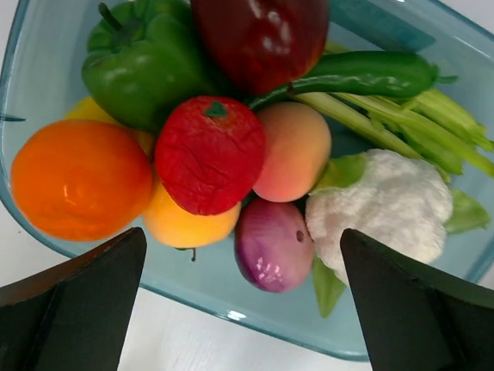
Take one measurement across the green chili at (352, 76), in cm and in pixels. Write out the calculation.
Real size ≈ 2.8 cm
Edges: (351, 52), (353, 93)
Apparent size = √((353 - 351)² + (93 - 52)²) = 41 px
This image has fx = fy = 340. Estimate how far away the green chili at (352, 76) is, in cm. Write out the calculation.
Distance = focal length × real size / apparent size = 340 × 2.8 / 41 = 23.2 cm
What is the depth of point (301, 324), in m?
0.27
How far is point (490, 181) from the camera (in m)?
0.26
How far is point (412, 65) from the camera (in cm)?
23.0
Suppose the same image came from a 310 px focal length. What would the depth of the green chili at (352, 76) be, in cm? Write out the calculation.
Distance = focal length × real size / apparent size = 310 × 2.8 / 41 = 21.2 cm
